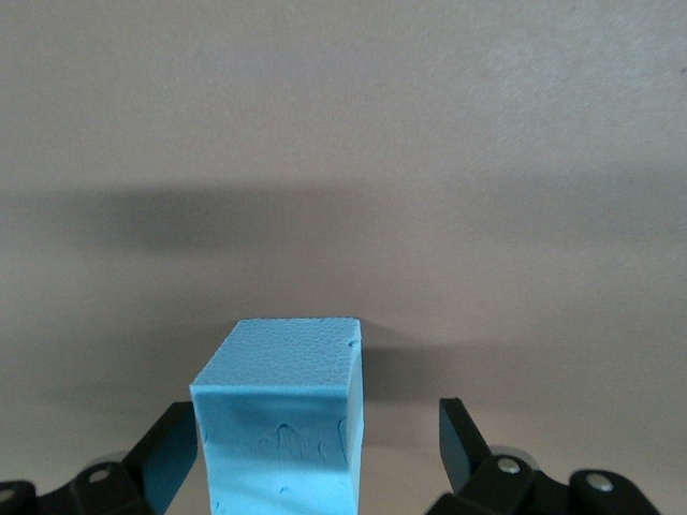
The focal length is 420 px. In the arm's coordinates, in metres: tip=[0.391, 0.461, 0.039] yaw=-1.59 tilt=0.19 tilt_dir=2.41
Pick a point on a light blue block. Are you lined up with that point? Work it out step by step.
Light blue block: pixel (281, 418)
Spot straight below the gripper: (318, 410)
Gap right in the image ≈ -0.005 m
Gap up in the image ≈ 0.018 m
Image right, in the arm's axes = (cos(yaw), sin(yaw)) = (cos(-1.59), sin(-1.59)) = (-0.019, -1.000)
Image up, in the arm's axes = (-sin(yaw), cos(yaw)) = (1.000, -0.019)
Move = gap right × image right + gap up × image up = -0.005 × (-0.019, -1.000) + 0.018 × (1.000, -0.019) = (0.018, 0.005) m
Goal = tip + move = (0.391, 0.461) + (0.018, 0.005) = (0.409, 0.466) m
Distance to move = √(0.018² + 0.005²) = 0.019 m
Lined up (within 0.02 m)? 0.019 < 0.02, so yes
